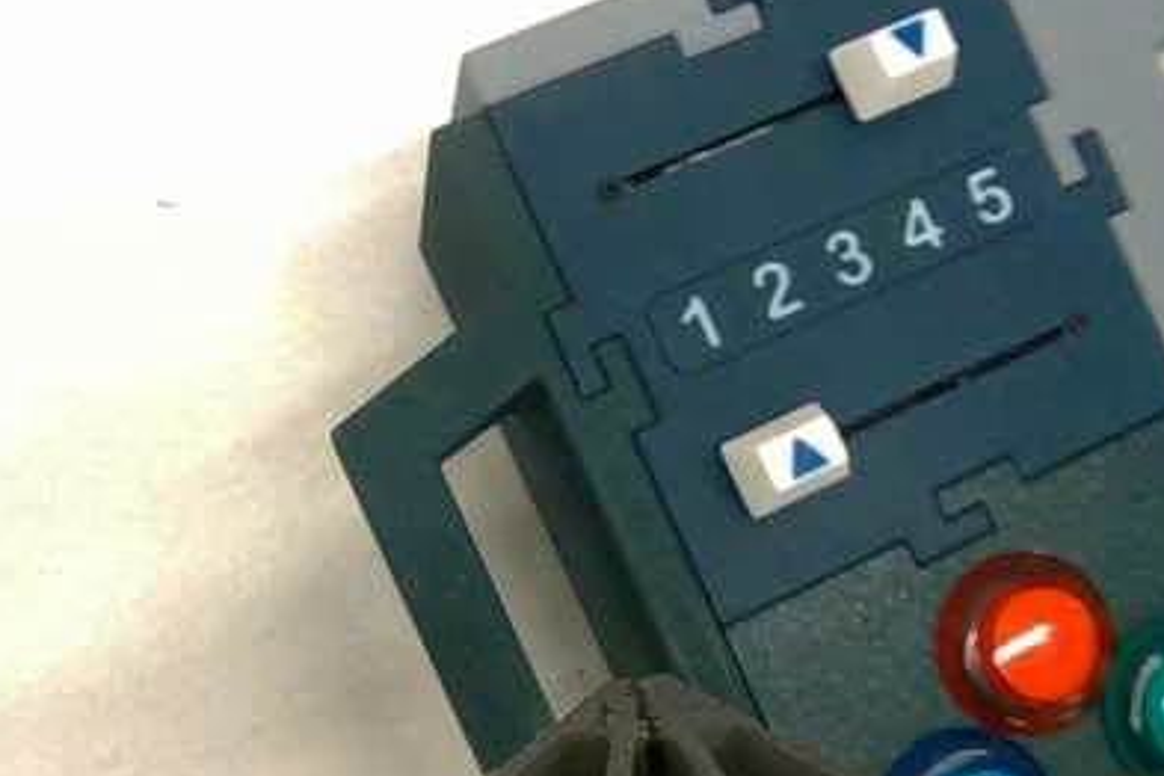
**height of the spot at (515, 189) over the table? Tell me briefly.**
Measured up from the table, the spot at (515, 189) is at 8.8 centimeters.

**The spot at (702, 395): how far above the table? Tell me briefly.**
The spot at (702, 395) is 8.8 centimeters above the table.

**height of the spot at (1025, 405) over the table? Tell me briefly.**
Relative to the table, the height of the spot at (1025, 405) is 8.8 centimeters.

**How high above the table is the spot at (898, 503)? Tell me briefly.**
The spot at (898, 503) is 8.8 centimeters above the table.

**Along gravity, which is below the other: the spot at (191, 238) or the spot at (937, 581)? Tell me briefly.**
The one that's lower is the spot at (191, 238).

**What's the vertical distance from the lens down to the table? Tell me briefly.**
The lens's height over the table is 30.6 centimeters.

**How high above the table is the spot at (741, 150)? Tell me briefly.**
The spot at (741, 150) is 8.8 centimeters above the table.

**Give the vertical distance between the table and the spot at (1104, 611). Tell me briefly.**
Relative to the table, the height of the spot at (1104, 611) is 9.4 centimeters.

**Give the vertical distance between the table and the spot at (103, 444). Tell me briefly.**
The spot at (103, 444) is 0.0 centimeters above the table.

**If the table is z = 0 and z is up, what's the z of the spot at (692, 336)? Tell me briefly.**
Measured up from the table, the spot at (692, 336) is at 8.8 centimeters.

